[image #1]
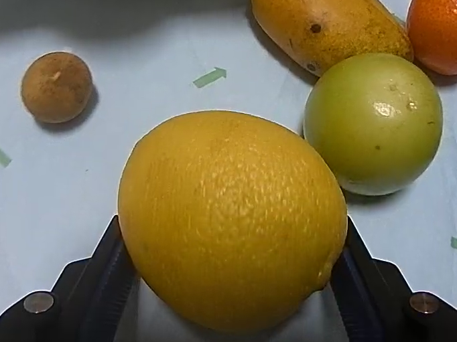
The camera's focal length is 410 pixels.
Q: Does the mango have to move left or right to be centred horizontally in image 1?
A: left
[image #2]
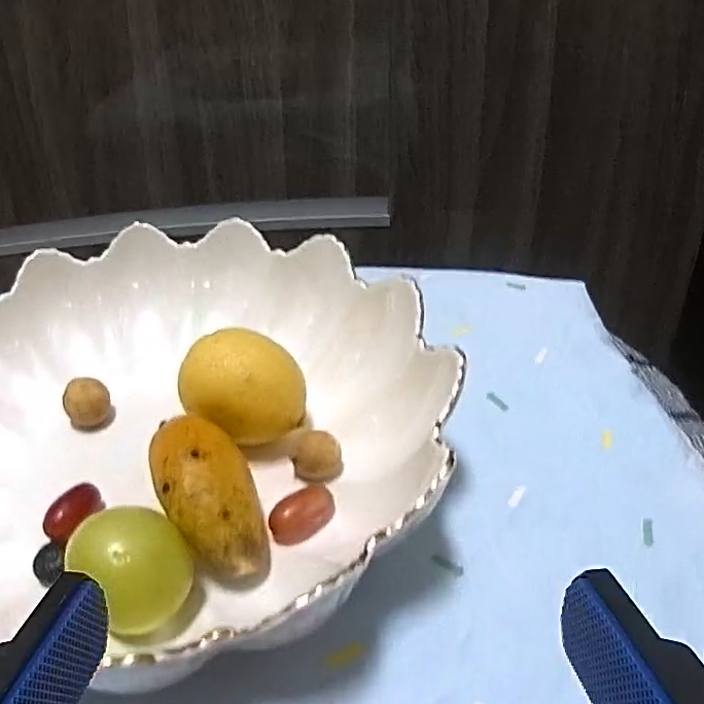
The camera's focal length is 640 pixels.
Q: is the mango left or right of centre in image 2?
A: left
